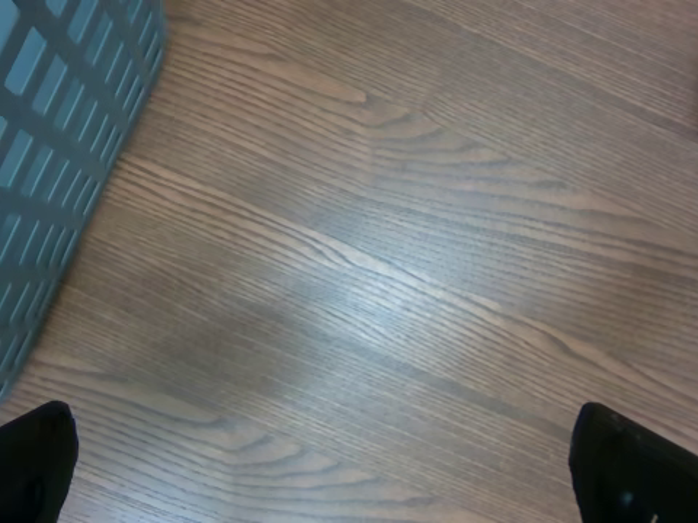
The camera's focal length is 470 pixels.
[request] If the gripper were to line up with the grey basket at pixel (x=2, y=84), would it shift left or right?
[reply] My answer: left.
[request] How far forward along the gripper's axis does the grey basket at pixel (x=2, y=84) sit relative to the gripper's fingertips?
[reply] 118 millimetres in the pointing direction.
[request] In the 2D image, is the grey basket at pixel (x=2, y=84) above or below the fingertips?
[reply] In the 2D image, the grey basket at pixel (x=2, y=84) is above the fingertips.
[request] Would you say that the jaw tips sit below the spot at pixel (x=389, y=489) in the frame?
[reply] No.
